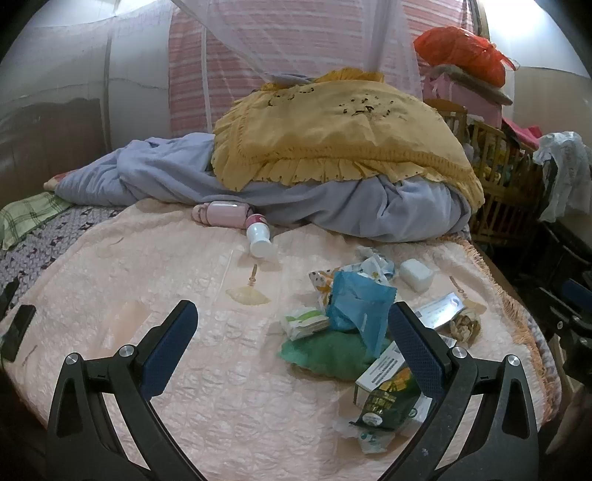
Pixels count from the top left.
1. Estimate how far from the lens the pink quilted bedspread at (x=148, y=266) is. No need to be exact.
Approximately 39 cm.
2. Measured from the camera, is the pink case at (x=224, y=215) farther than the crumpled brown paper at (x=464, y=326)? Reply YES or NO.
YES.
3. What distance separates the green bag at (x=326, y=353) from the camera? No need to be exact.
Approximately 23 cm.
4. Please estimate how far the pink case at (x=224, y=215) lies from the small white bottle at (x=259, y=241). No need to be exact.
Approximately 15 cm.
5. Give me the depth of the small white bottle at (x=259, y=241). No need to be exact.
Approximately 42 cm.
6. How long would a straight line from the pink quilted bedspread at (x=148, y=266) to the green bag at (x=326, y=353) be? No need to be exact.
Approximately 37 cm.
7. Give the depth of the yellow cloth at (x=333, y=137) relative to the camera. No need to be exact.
Approximately 43 cm.
